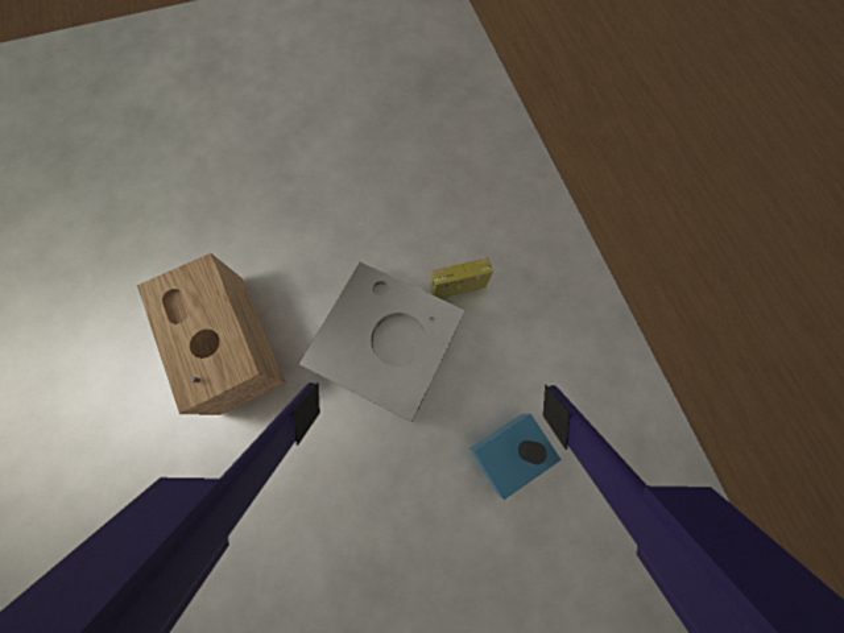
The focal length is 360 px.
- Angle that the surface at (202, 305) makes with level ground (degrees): 0 degrees
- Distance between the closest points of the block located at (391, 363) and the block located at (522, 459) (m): 0.06 metres
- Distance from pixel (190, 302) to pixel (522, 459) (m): 0.33 metres
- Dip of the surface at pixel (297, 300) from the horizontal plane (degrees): 0 degrees
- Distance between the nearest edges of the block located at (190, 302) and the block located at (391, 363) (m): 0.03 metres
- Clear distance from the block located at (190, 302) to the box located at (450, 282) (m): 0.17 metres
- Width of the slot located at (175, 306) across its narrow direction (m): 0.02 metres
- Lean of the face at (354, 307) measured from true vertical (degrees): 90 degrees
